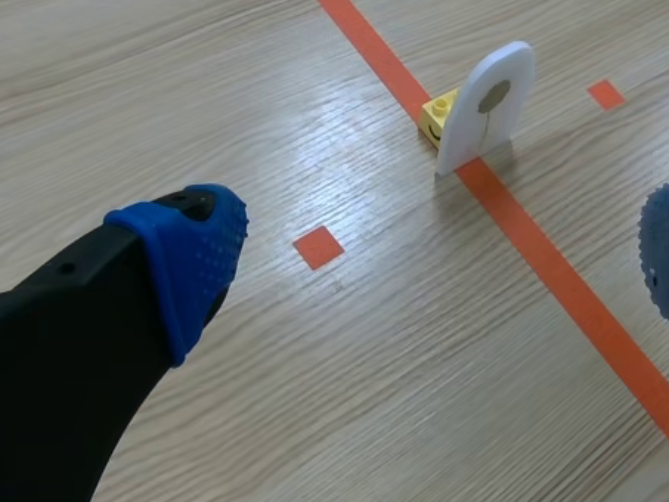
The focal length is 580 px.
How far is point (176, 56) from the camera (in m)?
0.362
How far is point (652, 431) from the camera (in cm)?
27.5
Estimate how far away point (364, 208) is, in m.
0.321
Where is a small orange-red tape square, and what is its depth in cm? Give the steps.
Location: (319, 247)
Endpoints: (303, 257), (333, 237)
Span in the image = sqrt((333 - 303)**2 + (257 - 237)**2) = 36 px
Actual span ~ 1.9 cm
Depth = focal length * actual span / span in the image = 580 * 1.9 / 36 = 30.6 cm
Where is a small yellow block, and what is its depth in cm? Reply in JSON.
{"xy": [433, 114], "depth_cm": 33.8}
